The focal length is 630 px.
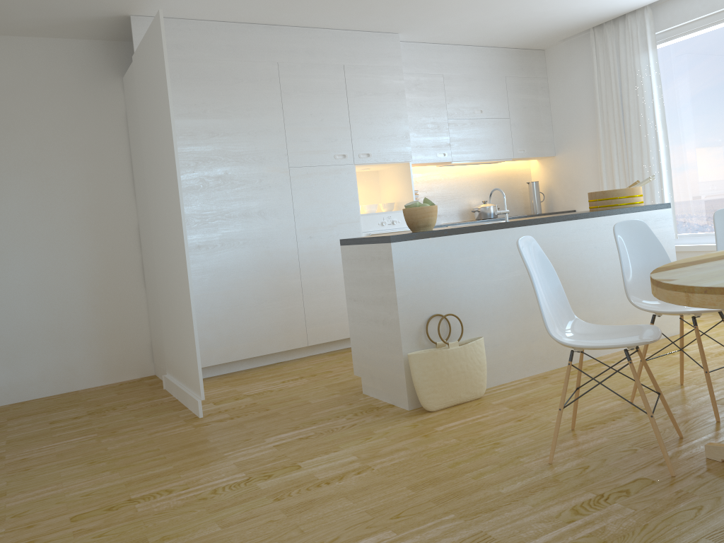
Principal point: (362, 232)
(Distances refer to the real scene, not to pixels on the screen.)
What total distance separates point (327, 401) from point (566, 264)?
5.68 ft

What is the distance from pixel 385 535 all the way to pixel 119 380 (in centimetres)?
349

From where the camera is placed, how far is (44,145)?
4.74 meters

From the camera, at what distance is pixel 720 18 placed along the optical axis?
17.0 ft

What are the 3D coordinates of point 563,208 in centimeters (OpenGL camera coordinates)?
(217, 26, -675)

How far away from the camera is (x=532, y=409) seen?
3.18 meters

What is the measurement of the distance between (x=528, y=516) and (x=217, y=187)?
3.39 m

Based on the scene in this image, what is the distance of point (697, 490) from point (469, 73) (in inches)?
189

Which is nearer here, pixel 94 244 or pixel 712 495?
pixel 712 495

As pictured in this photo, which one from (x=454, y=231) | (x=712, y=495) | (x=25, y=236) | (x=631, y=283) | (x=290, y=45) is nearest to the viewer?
(x=712, y=495)

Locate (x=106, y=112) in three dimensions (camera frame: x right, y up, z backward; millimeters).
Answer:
(-2026, 945, -4960)

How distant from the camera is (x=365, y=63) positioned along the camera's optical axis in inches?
214

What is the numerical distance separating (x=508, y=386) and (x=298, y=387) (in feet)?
4.52

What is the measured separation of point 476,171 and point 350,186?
6.47ft

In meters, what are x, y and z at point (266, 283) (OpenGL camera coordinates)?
(-0.75, -0.41, -4.91)

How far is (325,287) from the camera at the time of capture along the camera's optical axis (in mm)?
5155

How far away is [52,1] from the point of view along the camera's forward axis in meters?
4.11

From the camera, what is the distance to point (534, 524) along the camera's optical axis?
2.02 metres

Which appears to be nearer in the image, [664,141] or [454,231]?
[454,231]

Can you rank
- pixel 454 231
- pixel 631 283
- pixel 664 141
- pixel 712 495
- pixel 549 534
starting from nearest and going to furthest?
pixel 549 534 → pixel 712 495 → pixel 631 283 → pixel 454 231 → pixel 664 141

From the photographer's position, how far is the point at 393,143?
554cm

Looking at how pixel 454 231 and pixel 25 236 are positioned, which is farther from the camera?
pixel 25 236

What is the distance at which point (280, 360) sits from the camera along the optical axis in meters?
5.03
